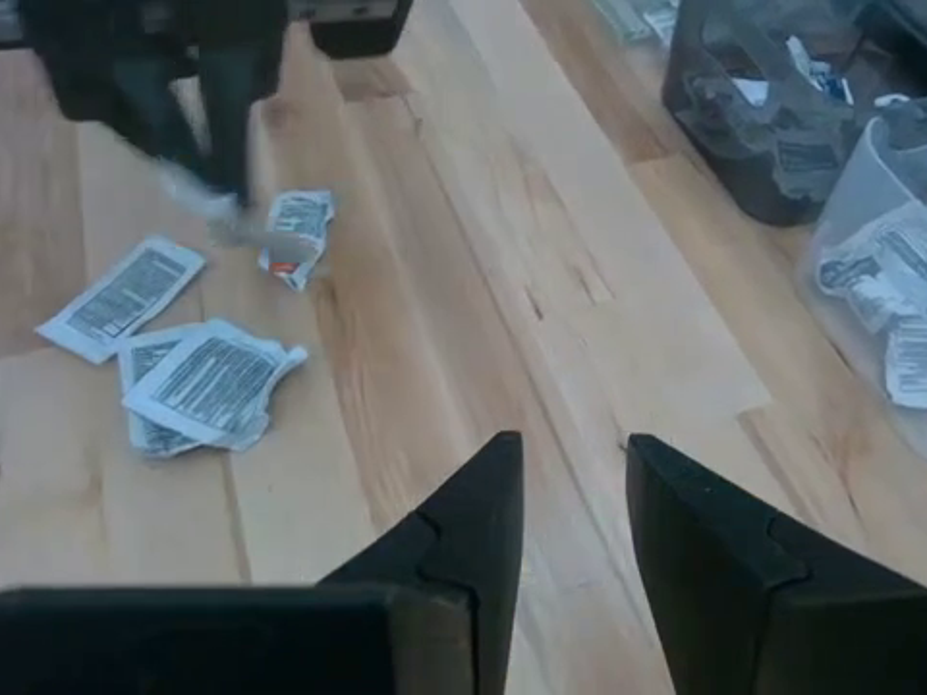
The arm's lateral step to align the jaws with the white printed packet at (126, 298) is 17 cm to the left.
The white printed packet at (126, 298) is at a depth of 26 cm.
